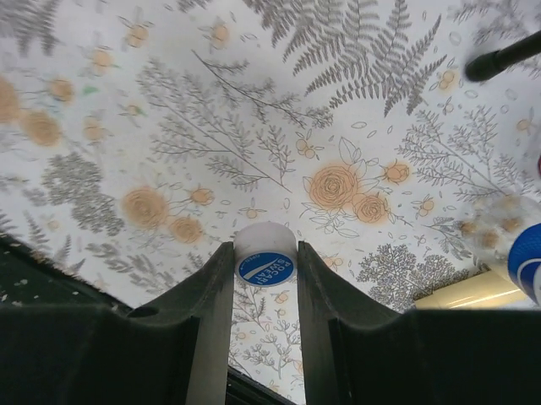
Order pixel [324, 36] and pixel [172, 347] by distance to the camera: which is closest?
Pixel [172, 347]
Order pixel [164, 300] and pixel [271, 359] by distance to the camera: which is closest?
Pixel [164, 300]
Distance, pixel [170, 245] to pixel [417, 271], in inches? A rough figure will do.
10 in
What depth would a depth sensor at the camera report for pixel [125, 266], in inches? A rough figure will do.
13 in
Along the viewing direction, how far away is pixel [170, 245], in inches? A rough figure will do.
13 in
what depth is pixel [417, 271] at
[inches] A rough figure will do.
13 in
